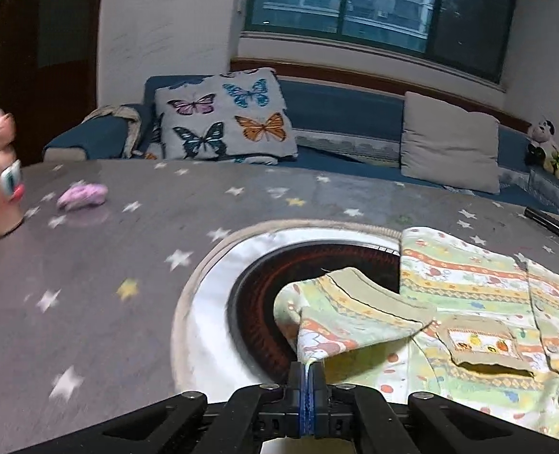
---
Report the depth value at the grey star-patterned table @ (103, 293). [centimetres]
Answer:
27.4cm.
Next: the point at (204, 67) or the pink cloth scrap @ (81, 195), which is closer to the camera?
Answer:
The pink cloth scrap @ (81, 195).
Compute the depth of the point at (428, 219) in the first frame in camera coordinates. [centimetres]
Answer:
46.8cm.
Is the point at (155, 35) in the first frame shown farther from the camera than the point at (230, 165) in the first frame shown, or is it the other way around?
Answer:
The point at (155, 35) in the first frame shown.
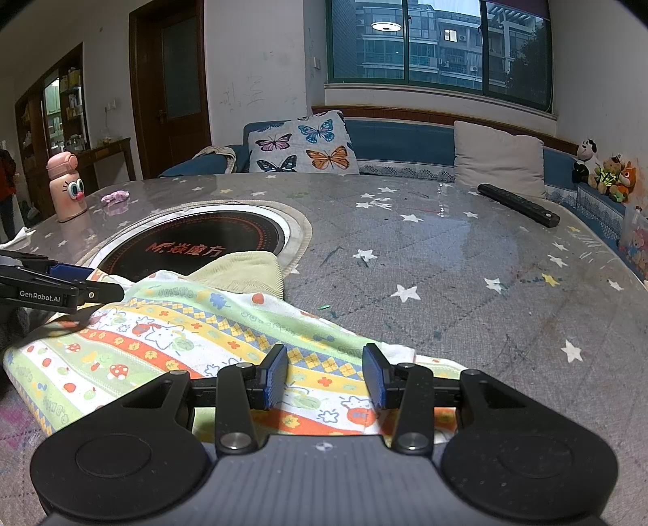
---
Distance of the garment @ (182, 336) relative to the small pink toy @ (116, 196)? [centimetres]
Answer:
54.2cm.
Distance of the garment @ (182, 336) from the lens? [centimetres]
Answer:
16.5cm.
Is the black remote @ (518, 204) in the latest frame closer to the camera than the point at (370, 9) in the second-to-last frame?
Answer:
Yes.
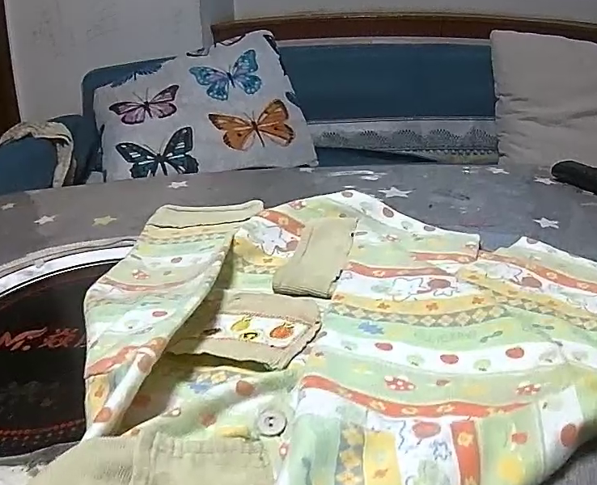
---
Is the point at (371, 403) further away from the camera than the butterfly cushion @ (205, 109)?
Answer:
No.
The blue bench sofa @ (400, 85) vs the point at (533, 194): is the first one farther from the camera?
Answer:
Yes.
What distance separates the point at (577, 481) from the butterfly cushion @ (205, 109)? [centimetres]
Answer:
163.0cm.
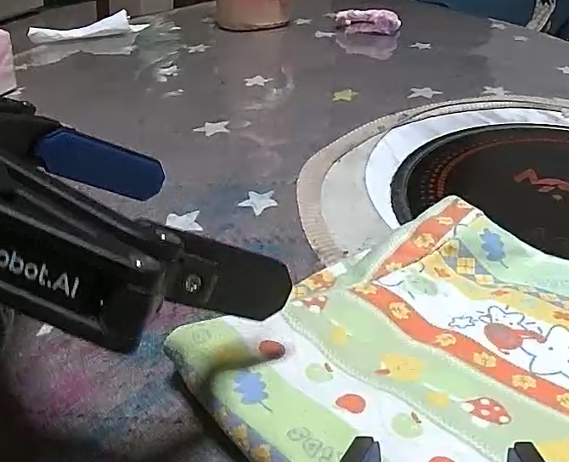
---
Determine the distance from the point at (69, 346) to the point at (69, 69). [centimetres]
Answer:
40.3cm.
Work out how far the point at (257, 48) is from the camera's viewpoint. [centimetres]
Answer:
57.2cm.
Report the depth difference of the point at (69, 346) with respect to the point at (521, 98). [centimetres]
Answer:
-22.0cm.
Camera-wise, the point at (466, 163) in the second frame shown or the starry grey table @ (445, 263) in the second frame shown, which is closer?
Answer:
The starry grey table @ (445, 263) in the second frame shown.
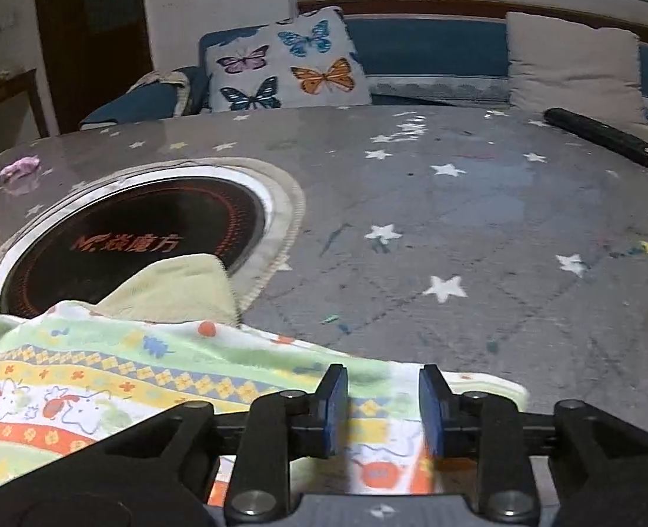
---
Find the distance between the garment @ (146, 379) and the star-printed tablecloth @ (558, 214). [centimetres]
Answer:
29.2cm.
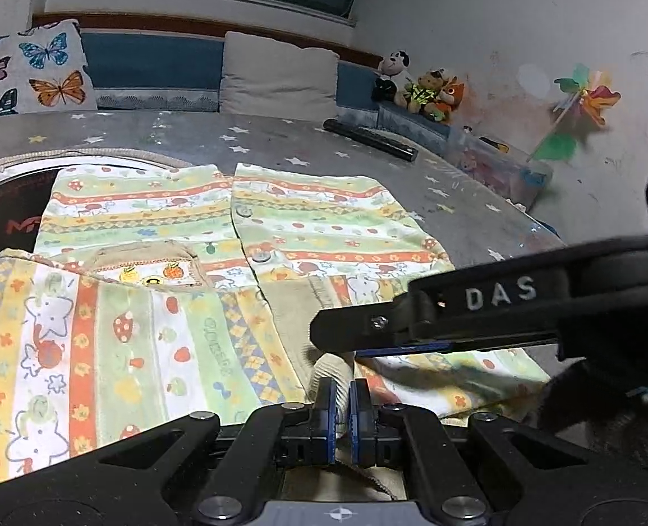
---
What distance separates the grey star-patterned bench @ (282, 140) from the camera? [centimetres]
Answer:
56.5cm.
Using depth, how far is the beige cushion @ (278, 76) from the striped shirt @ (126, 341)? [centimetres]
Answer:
185.4cm.
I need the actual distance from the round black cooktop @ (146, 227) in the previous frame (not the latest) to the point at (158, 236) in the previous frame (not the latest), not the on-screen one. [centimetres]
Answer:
2.6cm.
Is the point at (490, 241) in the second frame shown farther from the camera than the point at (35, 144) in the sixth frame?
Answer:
No.
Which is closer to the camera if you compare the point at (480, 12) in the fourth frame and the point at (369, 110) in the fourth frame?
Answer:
The point at (369, 110) in the fourth frame.
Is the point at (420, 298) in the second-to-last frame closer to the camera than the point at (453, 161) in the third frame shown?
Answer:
Yes.
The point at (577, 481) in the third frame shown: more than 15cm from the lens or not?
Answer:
Yes.
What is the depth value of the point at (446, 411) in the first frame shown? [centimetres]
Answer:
7.7cm.
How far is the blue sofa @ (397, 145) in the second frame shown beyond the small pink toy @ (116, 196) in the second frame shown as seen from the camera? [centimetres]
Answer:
115.1cm.
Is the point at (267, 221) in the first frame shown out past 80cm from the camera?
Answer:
No.
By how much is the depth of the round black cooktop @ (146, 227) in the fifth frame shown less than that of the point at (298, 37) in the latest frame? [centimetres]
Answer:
200.1cm.
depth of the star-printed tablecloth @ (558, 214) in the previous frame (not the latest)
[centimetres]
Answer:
29.3cm.
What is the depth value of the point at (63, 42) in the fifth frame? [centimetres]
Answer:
212.4cm.
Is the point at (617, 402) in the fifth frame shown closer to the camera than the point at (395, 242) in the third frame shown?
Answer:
Yes.
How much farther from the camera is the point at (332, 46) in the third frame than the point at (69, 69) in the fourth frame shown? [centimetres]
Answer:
130.2cm.
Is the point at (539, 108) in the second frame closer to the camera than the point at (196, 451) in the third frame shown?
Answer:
No.
